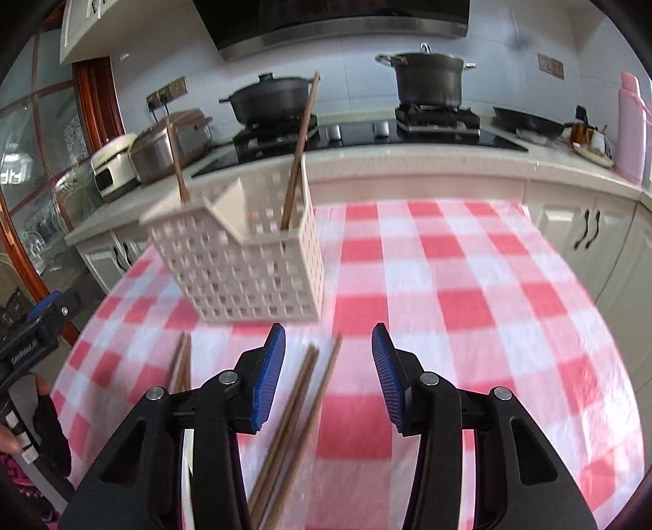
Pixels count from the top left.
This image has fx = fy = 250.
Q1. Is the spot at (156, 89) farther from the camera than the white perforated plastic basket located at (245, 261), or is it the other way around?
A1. The spot at (156, 89)

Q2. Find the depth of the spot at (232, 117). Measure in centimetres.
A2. ~86.9 centimetres

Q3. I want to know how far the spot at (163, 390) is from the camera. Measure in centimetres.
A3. ~6.5 centimetres

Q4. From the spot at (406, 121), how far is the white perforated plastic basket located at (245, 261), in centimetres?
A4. ~56.5 centimetres

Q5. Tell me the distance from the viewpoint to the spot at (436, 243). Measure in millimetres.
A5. ~328 millimetres

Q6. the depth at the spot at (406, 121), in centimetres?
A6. ~53.7 centimetres

